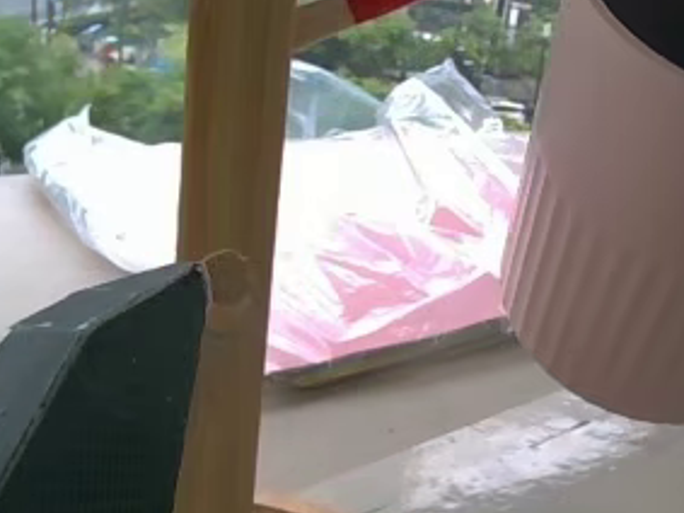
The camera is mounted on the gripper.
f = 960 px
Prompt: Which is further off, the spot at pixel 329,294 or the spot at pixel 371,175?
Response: spot at pixel 371,175

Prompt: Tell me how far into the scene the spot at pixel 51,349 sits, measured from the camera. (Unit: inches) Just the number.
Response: 2.9

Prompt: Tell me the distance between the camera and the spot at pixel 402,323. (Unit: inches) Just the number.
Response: 18.3

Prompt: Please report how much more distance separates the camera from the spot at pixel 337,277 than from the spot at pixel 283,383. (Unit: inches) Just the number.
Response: 2.8

